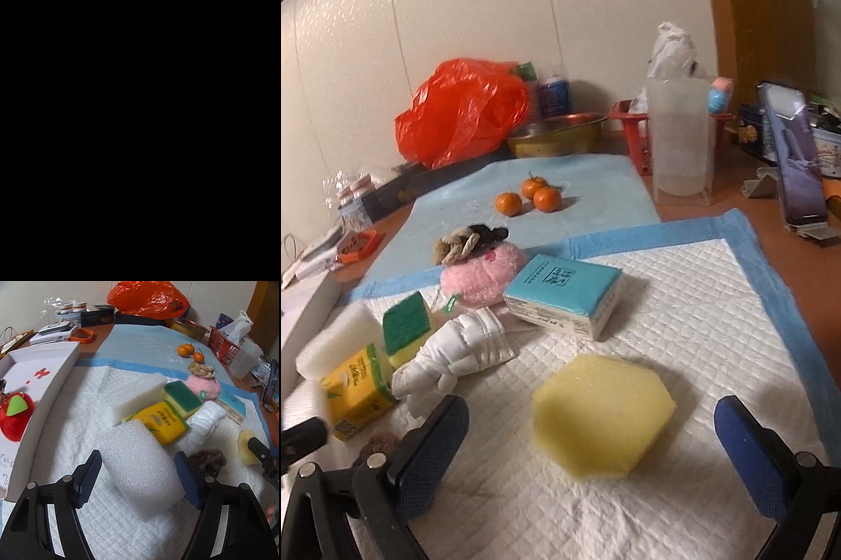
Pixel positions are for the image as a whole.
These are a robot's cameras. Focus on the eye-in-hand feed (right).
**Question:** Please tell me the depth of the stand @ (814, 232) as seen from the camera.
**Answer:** 23.4 centimetres or so.

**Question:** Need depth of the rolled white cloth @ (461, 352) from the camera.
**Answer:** Somewhere near 17.2 centimetres.

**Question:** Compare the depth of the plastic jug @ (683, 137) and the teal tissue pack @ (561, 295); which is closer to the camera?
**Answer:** Pretty sure it's the teal tissue pack.

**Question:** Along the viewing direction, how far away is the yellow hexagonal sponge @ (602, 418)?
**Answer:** I'd estimate 12.9 centimetres.

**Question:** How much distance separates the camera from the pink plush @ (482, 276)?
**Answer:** The pink plush @ (482, 276) sits about 20.7 centimetres away.

